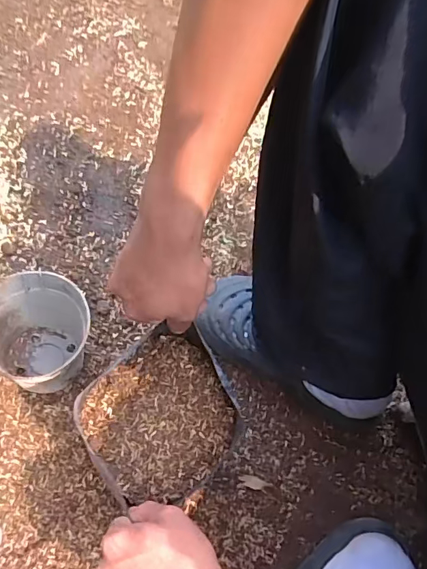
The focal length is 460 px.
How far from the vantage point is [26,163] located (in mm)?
695

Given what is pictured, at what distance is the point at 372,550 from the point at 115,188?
1.877 ft

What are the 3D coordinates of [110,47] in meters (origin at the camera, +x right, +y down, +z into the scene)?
(-0.163, -0.355, 0.771)

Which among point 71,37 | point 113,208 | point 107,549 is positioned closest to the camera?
point 107,549

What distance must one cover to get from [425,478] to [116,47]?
0.761m

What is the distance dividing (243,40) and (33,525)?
51.4 cm

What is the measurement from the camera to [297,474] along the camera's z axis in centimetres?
55.5

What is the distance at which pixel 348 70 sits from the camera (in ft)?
0.853

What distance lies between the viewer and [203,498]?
53.2 cm

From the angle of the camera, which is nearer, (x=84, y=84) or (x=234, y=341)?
(x=234, y=341)

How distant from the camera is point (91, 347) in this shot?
1.952 ft

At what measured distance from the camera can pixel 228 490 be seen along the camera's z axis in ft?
1.766

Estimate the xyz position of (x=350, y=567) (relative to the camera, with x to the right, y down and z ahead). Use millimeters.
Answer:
(143, 299, 452)

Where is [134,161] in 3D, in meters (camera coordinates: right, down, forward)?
(-0.121, -0.173, 0.711)

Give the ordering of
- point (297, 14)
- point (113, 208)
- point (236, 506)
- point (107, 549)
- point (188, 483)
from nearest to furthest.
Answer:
point (297, 14) < point (107, 549) < point (188, 483) < point (236, 506) < point (113, 208)

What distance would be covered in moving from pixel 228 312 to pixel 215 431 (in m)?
0.178

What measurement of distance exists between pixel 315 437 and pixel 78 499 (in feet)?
0.994

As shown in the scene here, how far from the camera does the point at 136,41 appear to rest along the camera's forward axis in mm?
772

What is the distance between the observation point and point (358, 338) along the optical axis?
41.6 centimetres

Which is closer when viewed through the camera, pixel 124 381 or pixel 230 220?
pixel 124 381

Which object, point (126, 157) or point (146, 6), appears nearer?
point (126, 157)

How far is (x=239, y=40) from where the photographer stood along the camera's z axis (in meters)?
0.281

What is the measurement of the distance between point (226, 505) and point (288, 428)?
0.125 metres
